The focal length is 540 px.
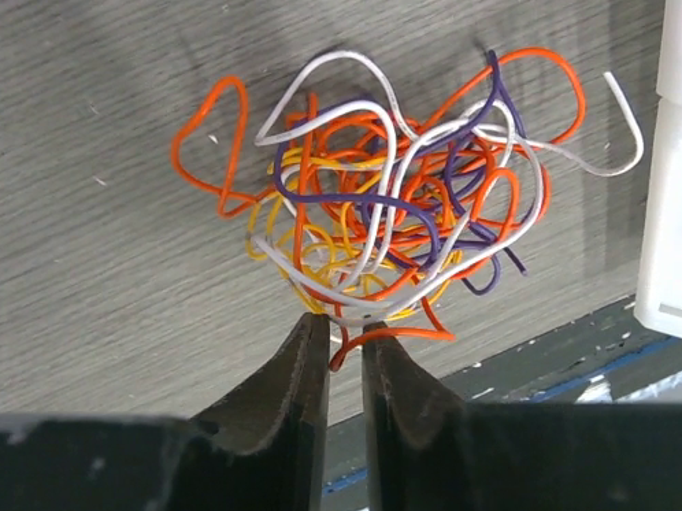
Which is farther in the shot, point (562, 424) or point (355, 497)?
point (355, 497)

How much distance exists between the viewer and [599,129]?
19.3 centimetres

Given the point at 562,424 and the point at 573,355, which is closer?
the point at 562,424

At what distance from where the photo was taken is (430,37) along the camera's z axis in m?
0.15

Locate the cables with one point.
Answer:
(389, 217)

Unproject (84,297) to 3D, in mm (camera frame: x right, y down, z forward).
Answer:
(-86, 14, 181)

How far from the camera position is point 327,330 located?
13.2 centimetres

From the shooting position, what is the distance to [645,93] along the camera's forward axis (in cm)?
18.8

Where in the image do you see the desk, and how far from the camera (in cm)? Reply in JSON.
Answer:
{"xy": [67, 93], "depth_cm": 13.8}

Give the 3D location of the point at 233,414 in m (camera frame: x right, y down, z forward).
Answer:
(-0.016, 0.024, 0.080)

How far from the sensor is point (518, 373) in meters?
0.29

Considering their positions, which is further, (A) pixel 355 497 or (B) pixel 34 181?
(A) pixel 355 497

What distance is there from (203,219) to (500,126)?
0.10m

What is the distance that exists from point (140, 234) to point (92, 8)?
0.07 meters

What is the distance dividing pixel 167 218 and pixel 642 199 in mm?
193

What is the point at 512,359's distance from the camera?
11.13 inches

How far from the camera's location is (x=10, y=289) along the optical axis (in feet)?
0.56

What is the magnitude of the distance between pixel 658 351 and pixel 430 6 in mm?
267

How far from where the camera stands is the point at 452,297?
234 millimetres
